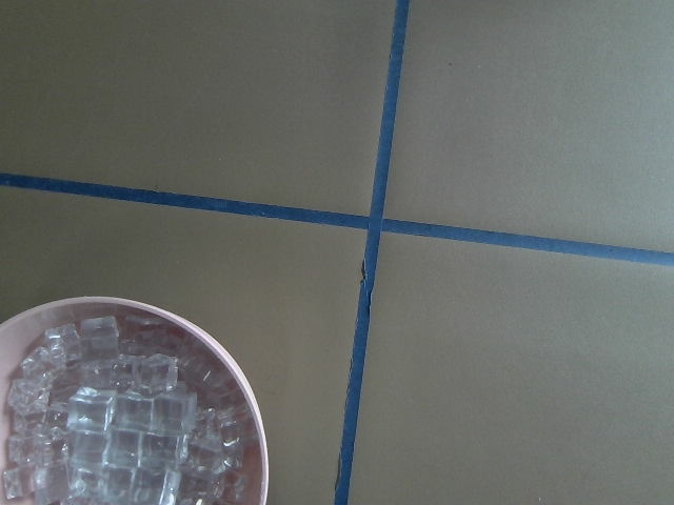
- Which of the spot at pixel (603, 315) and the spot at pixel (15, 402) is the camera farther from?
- the spot at pixel (603, 315)
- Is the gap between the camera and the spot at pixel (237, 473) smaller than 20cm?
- no
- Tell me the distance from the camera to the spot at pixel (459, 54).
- 38.3cm
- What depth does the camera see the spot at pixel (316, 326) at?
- 37.8cm
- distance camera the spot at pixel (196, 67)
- 38.3cm
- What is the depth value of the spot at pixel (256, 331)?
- 37.8cm
